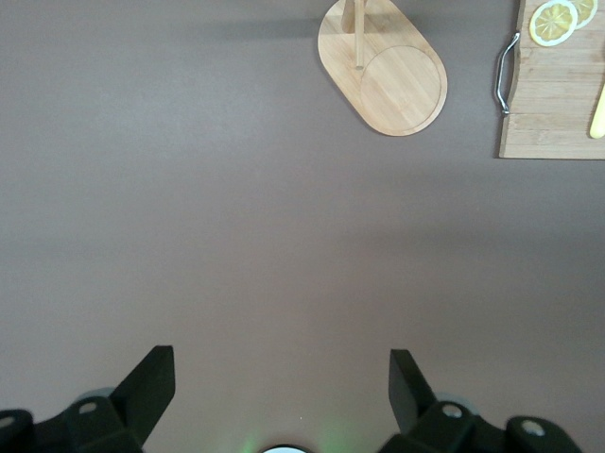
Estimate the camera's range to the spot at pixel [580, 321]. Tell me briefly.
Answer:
I'd say 63.2cm.
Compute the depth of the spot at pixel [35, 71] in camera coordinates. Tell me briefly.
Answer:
Around 55.4cm.
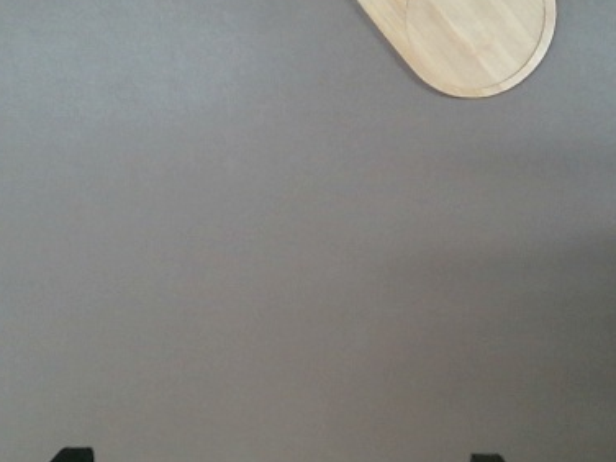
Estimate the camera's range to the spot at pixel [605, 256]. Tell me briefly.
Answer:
I'd say 58.9cm.
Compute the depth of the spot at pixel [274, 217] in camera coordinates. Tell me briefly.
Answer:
Around 59.5cm.
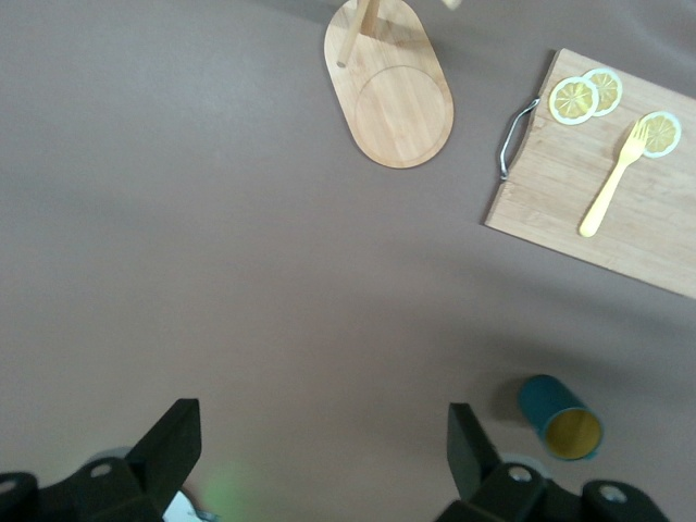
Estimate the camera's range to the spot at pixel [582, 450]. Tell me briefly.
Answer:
I'd say 57.6cm.
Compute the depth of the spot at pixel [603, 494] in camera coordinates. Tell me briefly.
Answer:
Around 9.5cm.
